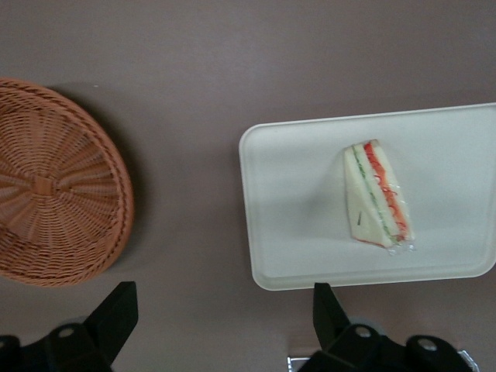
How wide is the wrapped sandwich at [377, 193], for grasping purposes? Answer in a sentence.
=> Width-wise, the wrapped sandwich at [377, 193] comes in at 2.9 inches.
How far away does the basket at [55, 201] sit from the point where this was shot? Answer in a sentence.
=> Seen from the camera, the basket at [55, 201] lies at a depth of 17.7 inches.
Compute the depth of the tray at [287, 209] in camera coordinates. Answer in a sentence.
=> The distance between the lens and the tray at [287, 209] is 17.8 inches.
